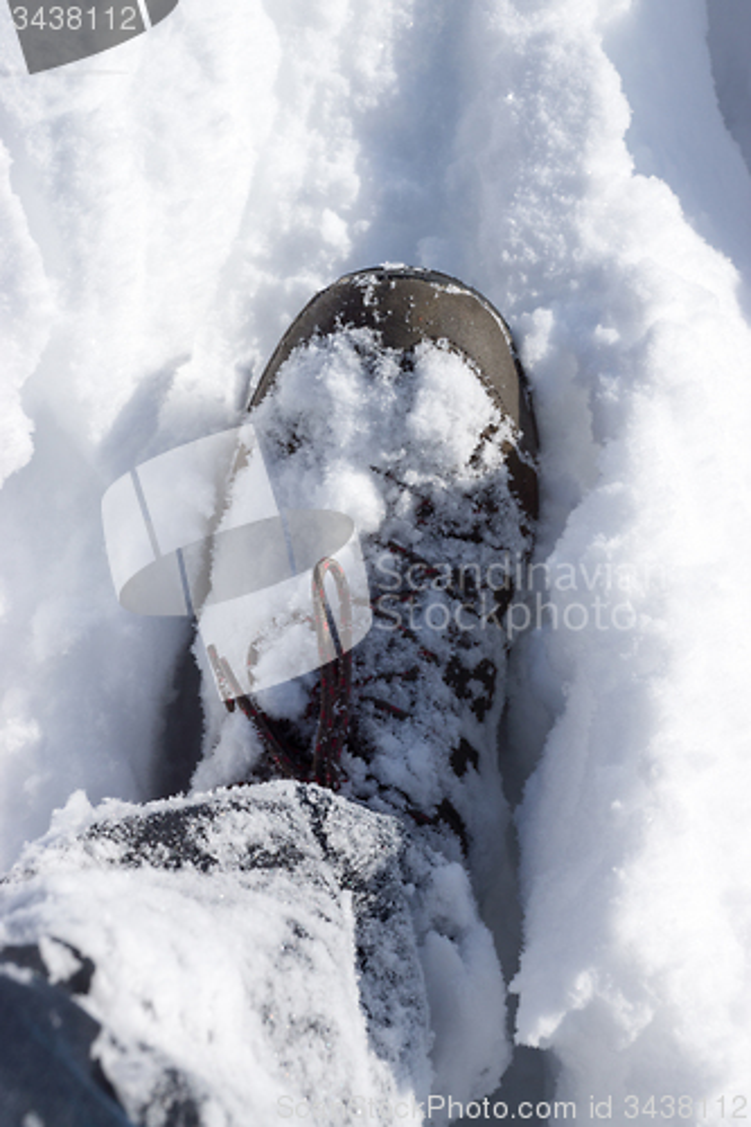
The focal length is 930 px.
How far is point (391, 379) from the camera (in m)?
0.35
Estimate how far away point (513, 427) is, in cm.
37.0
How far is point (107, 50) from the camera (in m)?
0.39
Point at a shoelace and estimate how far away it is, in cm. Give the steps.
Pixel: (328, 688)
Opposite edges: (292, 776), (334, 560)
Size in the image = √((334 - 292)² + (776 - 560)²) = 220 px
Physical size ≈ 7.5 cm
Depth = focal length × physical size / size in the image = 930 × 7.5 / 220 = 31.7 cm
